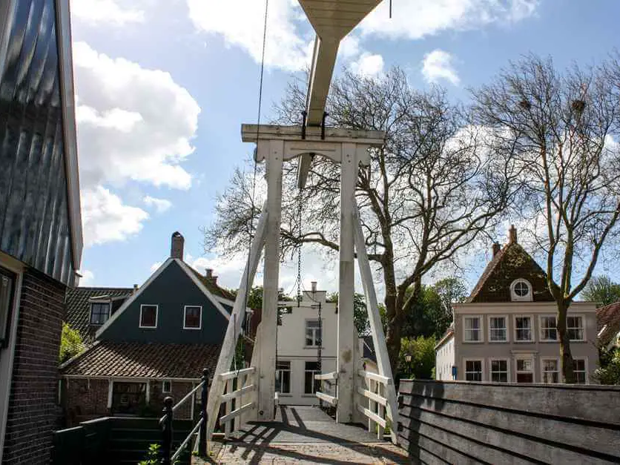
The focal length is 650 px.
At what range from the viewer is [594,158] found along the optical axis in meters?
17.9

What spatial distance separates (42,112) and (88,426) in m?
9.27

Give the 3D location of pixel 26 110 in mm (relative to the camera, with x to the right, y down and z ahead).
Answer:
(-2498, -1071, 5751)

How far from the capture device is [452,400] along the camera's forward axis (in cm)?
523

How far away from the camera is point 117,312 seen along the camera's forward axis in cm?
2790

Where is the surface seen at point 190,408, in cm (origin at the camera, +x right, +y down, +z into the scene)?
(-450, 661, 2444)

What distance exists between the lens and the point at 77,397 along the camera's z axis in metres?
25.0

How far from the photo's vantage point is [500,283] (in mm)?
32993

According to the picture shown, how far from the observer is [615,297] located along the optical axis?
58.4 meters

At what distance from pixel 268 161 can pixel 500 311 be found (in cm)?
2514

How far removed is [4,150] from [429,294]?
5934cm

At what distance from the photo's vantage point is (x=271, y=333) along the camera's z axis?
9.99m

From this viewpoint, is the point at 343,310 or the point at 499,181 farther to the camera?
the point at 499,181

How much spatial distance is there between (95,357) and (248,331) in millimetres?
8461

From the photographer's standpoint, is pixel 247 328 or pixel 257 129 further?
pixel 247 328

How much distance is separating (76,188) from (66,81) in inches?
55.1

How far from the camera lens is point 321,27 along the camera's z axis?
233 inches

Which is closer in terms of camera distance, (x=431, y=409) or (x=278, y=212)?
(x=431, y=409)

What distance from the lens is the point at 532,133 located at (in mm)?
18549

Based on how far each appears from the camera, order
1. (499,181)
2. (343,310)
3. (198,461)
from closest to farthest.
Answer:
(198,461), (343,310), (499,181)

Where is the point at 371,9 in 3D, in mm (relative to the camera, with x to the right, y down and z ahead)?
(525, -1890, 5476)

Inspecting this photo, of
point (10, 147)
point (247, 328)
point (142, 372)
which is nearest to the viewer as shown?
point (10, 147)

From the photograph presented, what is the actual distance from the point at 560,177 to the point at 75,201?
14.7 m
